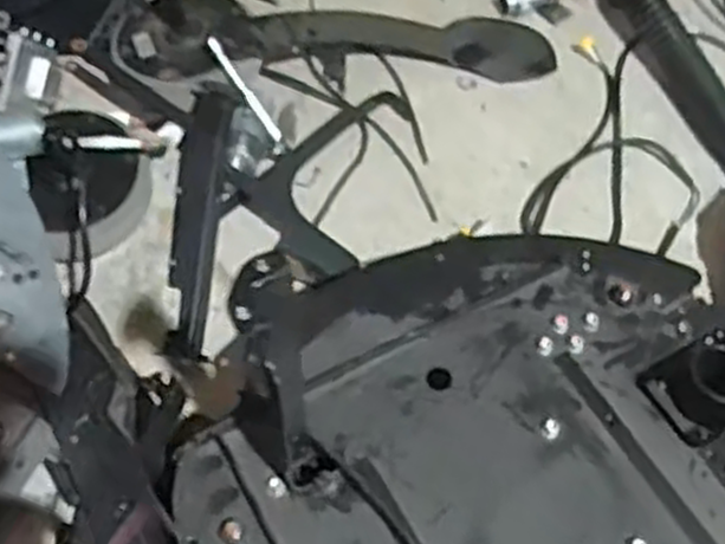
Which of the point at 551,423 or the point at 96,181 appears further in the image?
the point at 96,181

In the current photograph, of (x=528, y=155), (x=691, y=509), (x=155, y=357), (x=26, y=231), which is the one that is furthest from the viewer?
(x=528, y=155)

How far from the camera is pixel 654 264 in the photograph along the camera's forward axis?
32.12 inches

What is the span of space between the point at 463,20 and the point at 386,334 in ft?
1.477

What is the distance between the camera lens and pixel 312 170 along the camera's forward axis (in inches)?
36.83

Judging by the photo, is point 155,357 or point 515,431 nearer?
point 515,431

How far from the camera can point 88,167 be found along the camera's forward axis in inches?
31.49

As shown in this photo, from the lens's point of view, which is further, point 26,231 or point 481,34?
point 481,34

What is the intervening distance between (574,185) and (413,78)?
0.206m

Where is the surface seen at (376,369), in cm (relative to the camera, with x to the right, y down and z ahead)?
(1.1, 7.5, 72.9)

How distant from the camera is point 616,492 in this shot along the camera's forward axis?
2.254 feet

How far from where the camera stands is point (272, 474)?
68.2cm

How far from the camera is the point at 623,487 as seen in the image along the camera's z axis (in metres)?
0.689

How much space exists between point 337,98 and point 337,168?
3.90 inches

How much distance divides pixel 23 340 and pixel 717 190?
0.672m

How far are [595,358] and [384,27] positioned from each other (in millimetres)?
440

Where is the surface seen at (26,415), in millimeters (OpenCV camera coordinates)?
(-263, 113, 737)

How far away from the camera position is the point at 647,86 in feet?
3.345

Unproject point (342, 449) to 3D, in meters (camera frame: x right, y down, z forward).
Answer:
(-0.015, 0.129, 0.692)

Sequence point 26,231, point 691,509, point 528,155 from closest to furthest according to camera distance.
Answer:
point 691,509 → point 26,231 → point 528,155

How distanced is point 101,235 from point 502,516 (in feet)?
1.448

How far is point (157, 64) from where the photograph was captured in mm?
913

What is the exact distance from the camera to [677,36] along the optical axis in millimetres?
1007
